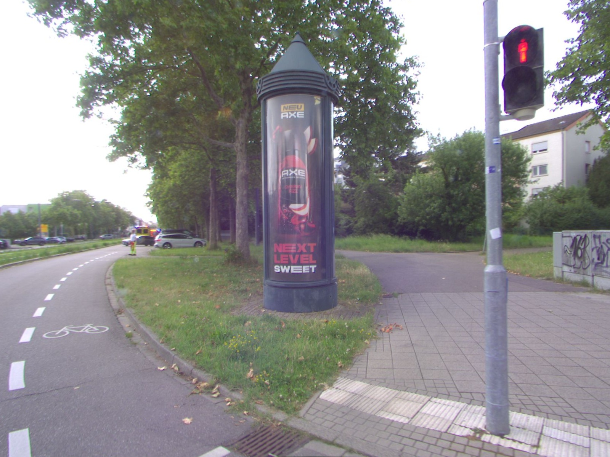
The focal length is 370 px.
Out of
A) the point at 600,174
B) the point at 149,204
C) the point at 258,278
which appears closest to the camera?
the point at 258,278

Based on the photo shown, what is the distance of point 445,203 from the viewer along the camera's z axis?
27.5 m

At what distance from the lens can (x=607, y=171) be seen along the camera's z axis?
4149 centimetres

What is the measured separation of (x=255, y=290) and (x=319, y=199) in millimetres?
3514

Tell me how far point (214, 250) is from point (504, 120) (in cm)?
2305

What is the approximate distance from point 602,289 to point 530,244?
65.9 feet

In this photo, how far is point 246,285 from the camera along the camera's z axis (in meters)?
9.69

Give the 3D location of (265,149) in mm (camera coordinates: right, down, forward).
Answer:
(-788, -1503, 7439)

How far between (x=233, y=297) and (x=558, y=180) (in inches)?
1916

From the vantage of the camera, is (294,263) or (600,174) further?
(600,174)

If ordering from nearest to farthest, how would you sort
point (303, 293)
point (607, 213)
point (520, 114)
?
point (520, 114) < point (303, 293) < point (607, 213)

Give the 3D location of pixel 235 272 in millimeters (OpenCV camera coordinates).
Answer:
(-2283, 1394, 12384)

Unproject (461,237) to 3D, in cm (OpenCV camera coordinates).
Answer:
(1289, 73, 3049)

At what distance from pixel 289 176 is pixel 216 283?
14.2 feet

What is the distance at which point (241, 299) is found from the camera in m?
8.42

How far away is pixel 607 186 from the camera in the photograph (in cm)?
4148

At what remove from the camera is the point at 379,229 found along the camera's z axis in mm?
34378

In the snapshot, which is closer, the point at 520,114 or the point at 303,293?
the point at 520,114

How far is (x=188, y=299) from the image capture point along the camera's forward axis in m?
7.94

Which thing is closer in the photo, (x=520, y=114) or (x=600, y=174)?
(x=520, y=114)

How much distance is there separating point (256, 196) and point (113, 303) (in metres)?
25.3

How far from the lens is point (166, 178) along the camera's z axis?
118ft

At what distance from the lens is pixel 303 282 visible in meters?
7.04
